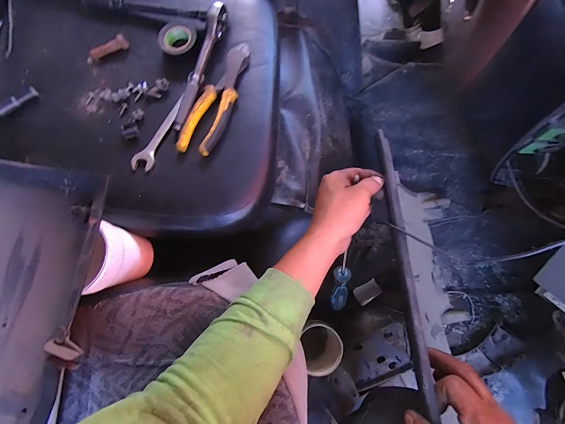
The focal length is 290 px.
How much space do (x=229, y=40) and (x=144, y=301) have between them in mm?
382

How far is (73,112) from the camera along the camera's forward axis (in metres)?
0.398

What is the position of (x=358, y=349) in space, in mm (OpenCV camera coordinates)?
(175, 315, 672)

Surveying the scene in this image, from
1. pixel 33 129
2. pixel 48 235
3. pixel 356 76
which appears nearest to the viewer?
pixel 48 235

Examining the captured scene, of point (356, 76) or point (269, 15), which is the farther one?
point (356, 76)

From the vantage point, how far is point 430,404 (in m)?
0.298

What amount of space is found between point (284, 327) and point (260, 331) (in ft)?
0.086

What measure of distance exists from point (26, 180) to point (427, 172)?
74.7cm

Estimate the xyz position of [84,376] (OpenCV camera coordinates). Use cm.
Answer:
(-23.1, 19.3, 33.5)

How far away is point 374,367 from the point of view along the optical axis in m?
0.662

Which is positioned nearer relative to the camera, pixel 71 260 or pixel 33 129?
pixel 71 260

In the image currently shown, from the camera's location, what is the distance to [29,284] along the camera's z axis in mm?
306

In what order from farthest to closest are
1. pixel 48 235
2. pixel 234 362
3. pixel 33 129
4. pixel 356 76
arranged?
pixel 356 76, pixel 33 129, pixel 48 235, pixel 234 362

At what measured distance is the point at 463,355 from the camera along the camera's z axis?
0.664 metres

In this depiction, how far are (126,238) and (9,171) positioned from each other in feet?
0.463

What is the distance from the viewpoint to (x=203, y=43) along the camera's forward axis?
41.1 centimetres

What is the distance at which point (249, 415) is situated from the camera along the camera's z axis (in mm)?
281

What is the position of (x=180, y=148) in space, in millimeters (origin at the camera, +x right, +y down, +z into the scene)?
(-134, -83, 379)

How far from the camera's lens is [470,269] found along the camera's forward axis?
2.392 ft

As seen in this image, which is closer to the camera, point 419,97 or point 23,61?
point 23,61

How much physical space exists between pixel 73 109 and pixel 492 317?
92.2 cm

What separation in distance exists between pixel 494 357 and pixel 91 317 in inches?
31.02

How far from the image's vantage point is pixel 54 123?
1.284ft
